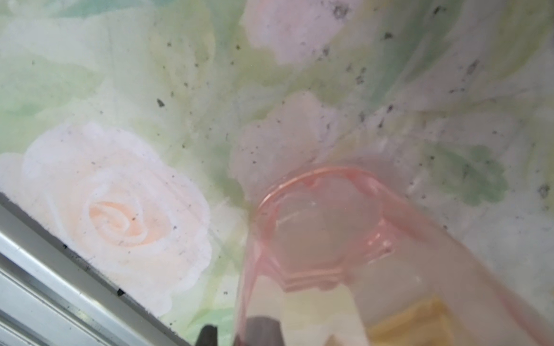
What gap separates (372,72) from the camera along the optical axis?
109 mm

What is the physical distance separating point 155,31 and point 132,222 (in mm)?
71

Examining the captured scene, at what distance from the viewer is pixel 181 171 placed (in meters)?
0.12

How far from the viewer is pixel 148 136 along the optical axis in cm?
10.7

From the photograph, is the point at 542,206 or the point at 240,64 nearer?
the point at 240,64

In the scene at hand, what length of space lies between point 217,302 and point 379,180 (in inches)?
3.59

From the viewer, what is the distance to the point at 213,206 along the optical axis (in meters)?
0.13

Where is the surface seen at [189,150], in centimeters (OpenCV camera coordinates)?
(-3.2, -0.8, 11.2)

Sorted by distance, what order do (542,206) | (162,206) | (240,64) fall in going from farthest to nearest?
(542,206) > (162,206) > (240,64)

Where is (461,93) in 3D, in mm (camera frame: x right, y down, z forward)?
(62, -26, 118)

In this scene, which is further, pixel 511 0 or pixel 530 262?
pixel 530 262

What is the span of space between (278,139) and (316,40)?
3.3 centimetres

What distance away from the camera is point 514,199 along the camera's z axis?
14.6 cm

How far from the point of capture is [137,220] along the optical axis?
124 millimetres

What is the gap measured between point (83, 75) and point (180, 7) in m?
0.04

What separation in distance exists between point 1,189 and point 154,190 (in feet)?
0.19

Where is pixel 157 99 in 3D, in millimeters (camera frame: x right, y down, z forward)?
(-40, -23, 101)

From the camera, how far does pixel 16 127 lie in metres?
0.10

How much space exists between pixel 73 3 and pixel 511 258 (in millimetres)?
201

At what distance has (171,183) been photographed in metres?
0.12

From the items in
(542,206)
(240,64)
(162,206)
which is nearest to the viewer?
(240,64)

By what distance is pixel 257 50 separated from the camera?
99 mm
